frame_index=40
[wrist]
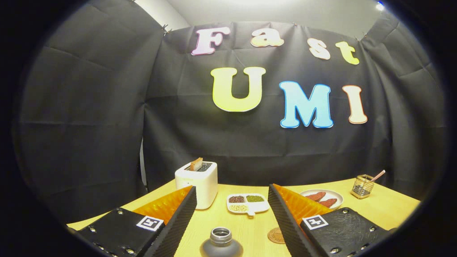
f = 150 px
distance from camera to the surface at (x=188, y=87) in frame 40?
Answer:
around 81.2 cm
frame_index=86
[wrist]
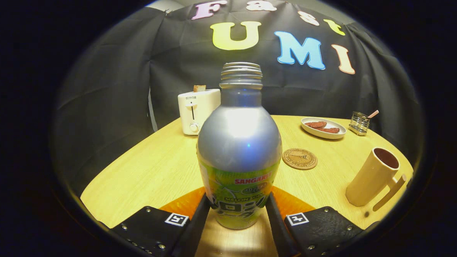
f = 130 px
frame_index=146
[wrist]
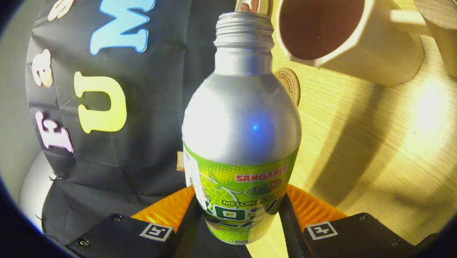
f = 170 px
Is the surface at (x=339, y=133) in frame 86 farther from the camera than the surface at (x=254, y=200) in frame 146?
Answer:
yes
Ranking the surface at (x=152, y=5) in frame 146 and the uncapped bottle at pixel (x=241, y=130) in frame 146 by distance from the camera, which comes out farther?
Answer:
the surface at (x=152, y=5) in frame 146
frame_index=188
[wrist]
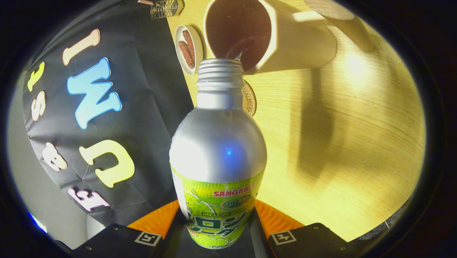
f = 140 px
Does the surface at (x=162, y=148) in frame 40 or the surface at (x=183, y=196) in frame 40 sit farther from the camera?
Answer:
the surface at (x=162, y=148) in frame 40
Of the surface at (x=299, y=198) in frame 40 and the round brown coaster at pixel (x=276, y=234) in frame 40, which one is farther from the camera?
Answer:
the round brown coaster at pixel (x=276, y=234) in frame 40
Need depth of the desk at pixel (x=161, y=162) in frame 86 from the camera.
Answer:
around 27.7 cm
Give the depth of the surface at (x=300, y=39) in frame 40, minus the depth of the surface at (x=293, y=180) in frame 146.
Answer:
48.5 cm
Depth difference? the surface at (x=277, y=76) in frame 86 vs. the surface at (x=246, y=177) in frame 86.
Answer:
around 54.4 cm
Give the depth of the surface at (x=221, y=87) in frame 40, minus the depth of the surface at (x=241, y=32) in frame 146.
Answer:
72.0 cm
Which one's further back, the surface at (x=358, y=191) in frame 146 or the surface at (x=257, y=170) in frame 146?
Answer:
the surface at (x=358, y=191) in frame 146
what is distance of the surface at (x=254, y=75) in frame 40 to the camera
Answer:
around 77.4 cm
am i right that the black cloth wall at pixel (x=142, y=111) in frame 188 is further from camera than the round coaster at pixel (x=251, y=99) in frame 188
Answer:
yes
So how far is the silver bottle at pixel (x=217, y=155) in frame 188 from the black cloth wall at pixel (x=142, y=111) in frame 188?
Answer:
around 67.1 cm
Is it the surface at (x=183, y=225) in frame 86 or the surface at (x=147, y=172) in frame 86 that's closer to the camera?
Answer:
the surface at (x=183, y=225) in frame 86
